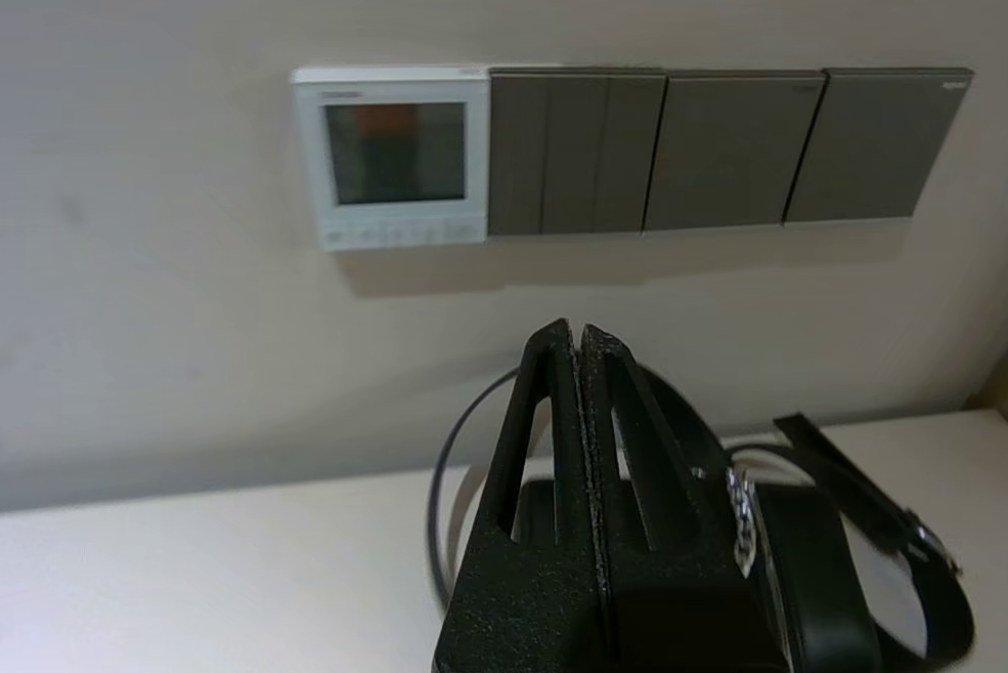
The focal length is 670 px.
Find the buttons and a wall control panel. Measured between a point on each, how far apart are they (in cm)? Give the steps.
Buttons: at (399, 233), depth ≈ 34.5 cm
Wall control panel: at (392, 156), depth ≈ 31.8 cm
Gap across the image ≈ 3.1 cm
Depth gap = 34.5 - 31.8 = 2.7 cm
Distance = √(gap across the image² + depth gap²) = √(3.1² + 2.7²) = 4.1 cm
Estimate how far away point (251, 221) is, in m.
0.344
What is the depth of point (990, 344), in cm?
51.7
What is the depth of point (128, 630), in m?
0.369
